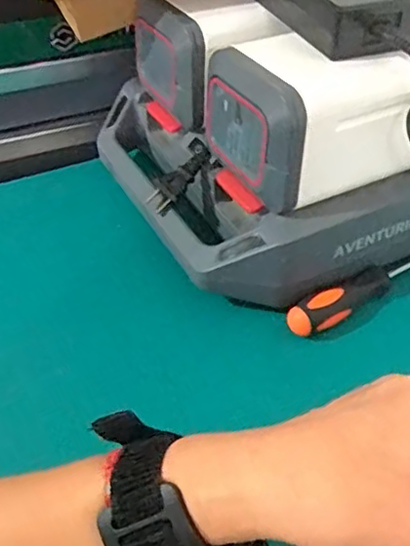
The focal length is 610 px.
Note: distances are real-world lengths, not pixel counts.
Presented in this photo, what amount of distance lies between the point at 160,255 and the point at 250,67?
238mm

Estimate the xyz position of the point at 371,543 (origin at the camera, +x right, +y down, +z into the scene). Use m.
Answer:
(0.058, 0.094, 0.219)

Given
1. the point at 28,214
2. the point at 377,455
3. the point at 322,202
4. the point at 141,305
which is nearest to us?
the point at 377,455

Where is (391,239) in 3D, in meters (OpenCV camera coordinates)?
(0.145, -0.027, 0.473)

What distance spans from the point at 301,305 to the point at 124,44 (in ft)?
1.22

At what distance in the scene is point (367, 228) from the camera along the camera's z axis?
44.9cm

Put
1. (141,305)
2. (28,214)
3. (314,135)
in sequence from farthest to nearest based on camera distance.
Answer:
(141,305) → (28,214) → (314,135)

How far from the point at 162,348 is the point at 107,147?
217mm

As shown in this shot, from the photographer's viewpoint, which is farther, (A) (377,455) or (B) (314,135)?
(B) (314,135)

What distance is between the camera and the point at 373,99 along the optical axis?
0.40 meters

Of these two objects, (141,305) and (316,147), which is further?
(141,305)

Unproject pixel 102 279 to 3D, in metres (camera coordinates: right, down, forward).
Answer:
(-0.102, 0.006, 0.608)

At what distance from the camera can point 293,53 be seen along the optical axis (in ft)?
1.36

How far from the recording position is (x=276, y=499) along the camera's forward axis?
0.22 meters

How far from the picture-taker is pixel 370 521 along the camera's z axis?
21.4 cm

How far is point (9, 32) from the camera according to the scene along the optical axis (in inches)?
22.56

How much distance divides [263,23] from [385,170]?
6.48 inches

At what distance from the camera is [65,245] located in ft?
1.90

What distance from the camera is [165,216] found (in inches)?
19.21

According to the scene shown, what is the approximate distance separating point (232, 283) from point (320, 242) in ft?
0.23

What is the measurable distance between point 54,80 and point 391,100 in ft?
1.24

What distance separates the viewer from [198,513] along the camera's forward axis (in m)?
0.22

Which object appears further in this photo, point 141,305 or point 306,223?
point 141,305
